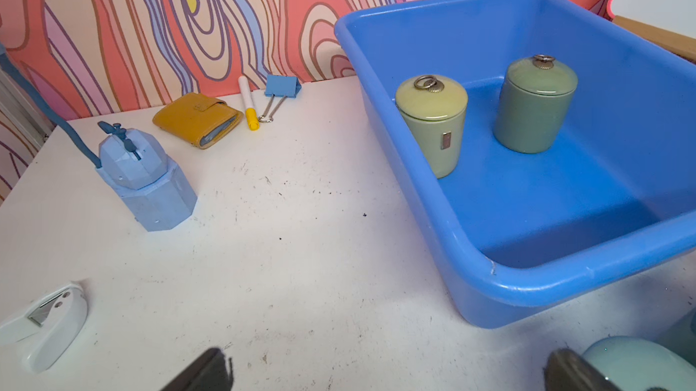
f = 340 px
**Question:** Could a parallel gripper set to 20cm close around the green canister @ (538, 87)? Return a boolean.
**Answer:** True

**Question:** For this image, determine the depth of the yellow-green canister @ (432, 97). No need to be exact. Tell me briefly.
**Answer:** The yellow-green canister @ (432, 97) sits about 35cm away.

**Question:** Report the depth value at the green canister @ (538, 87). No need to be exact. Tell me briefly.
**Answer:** Approximately 37cm.

